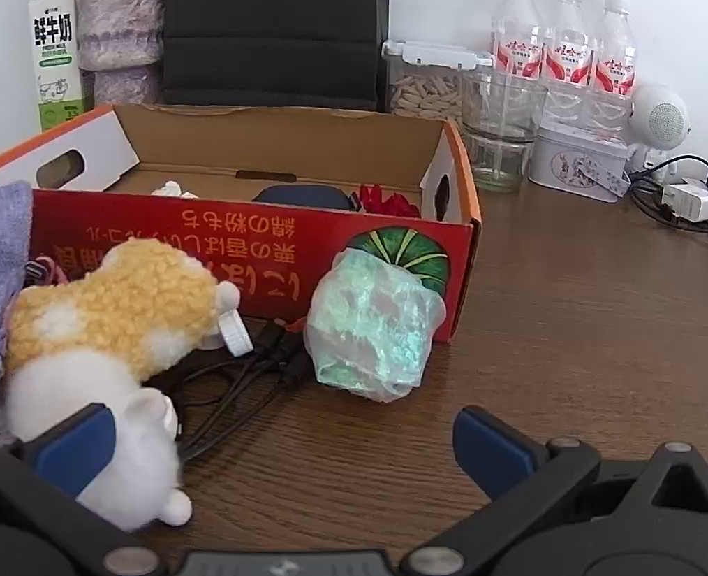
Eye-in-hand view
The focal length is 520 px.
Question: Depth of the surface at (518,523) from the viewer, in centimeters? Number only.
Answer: 6.7

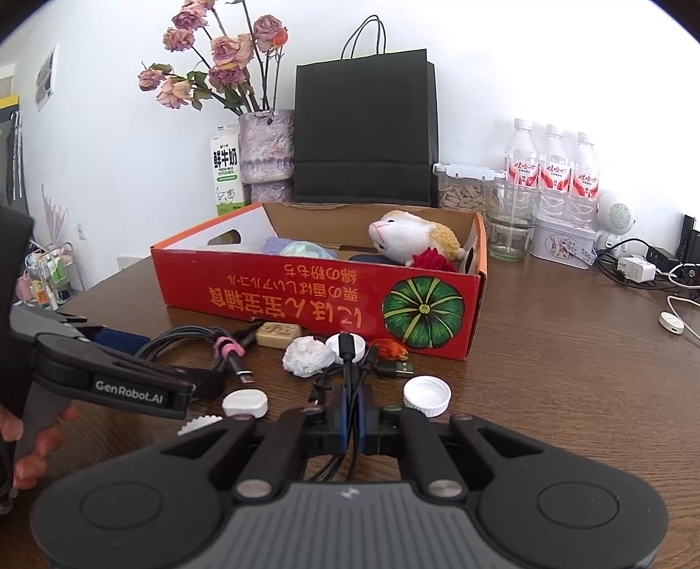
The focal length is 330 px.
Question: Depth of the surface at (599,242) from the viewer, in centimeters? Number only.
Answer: 46.2

